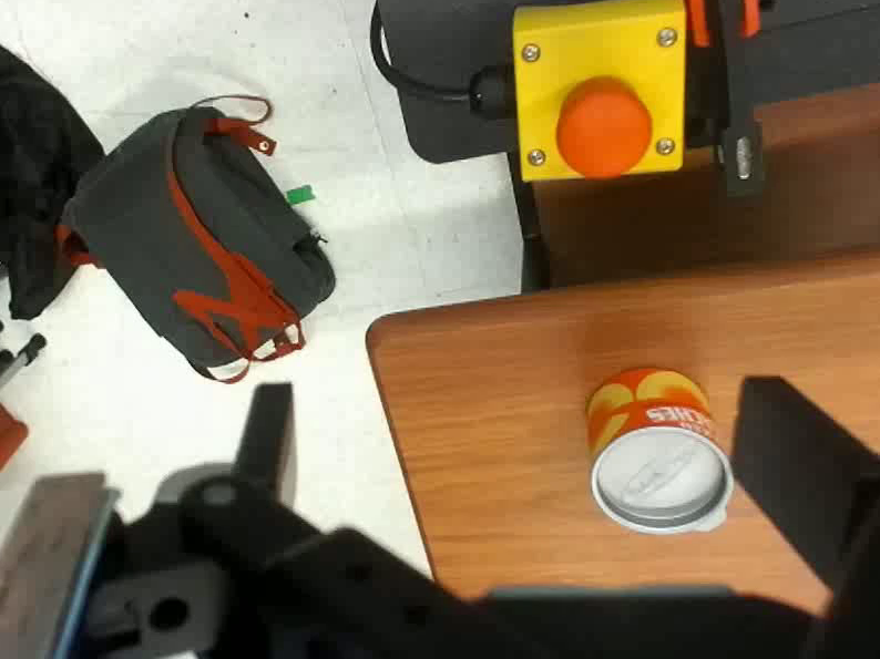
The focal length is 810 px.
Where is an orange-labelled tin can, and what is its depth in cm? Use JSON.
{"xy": [661, 479], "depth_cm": 41.1}
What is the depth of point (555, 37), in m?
0.375
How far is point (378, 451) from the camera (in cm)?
159.0
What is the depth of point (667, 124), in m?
0.385
